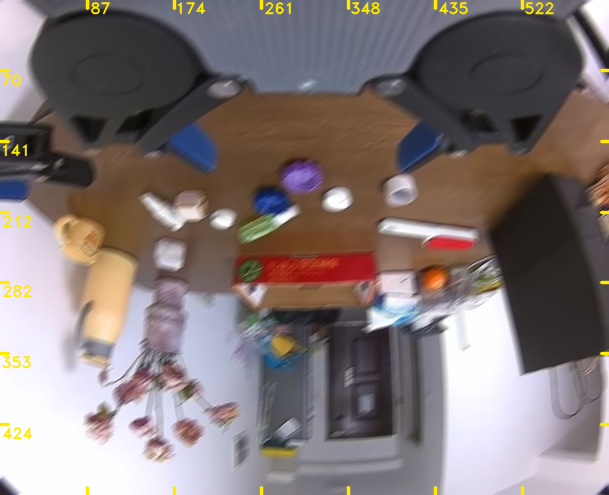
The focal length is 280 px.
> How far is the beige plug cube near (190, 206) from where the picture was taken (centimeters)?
~44.0cm.
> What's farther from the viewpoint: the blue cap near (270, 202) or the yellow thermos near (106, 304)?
The yellow thermos.
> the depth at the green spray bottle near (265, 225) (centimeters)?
~50.8cm.
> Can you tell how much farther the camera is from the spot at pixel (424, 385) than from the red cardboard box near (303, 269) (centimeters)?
~243.3cm.
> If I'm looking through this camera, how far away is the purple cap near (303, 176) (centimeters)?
~40.5cm.
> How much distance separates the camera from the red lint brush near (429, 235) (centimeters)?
~53.1cm.
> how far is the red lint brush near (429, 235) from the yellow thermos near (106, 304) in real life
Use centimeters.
~80.1cm.
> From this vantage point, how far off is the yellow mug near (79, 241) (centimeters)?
~49.6cm.
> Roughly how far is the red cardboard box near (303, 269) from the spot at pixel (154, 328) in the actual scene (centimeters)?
~51.7cm.
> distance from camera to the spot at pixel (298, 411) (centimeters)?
~289.2cm.
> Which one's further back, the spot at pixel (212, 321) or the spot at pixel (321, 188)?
The spot at pixel (212, 321).
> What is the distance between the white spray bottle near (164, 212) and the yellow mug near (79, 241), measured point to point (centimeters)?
~26.6cm.
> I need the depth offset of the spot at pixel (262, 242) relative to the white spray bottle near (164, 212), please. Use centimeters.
~15.0cm.
